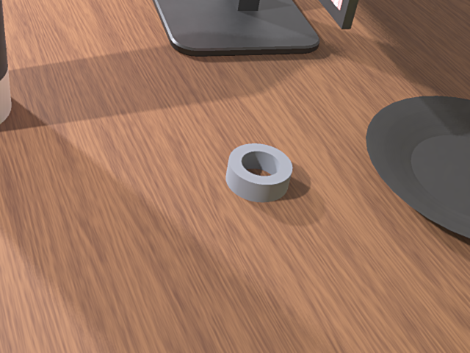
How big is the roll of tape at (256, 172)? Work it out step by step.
Actual size ~ 5.1 cm
Edges: (228, 166), (290, 179)
Apparent size = sqrt((290 - 228)**2 + (179 - 166)**2) = 63 px
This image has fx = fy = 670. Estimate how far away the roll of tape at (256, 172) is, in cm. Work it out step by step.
Distance from the camera = focal length * actual size / apparent size = 670 * 5.1 / 63 = 54.2 cm
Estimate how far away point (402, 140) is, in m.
0.61
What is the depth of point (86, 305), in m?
0.43
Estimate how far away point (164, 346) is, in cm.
42.0
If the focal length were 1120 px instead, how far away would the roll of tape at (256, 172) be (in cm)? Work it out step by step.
Distance from the camera = focal length * actual size / apparent size = 1120 * 5.1 / 63 = 90.7 cm
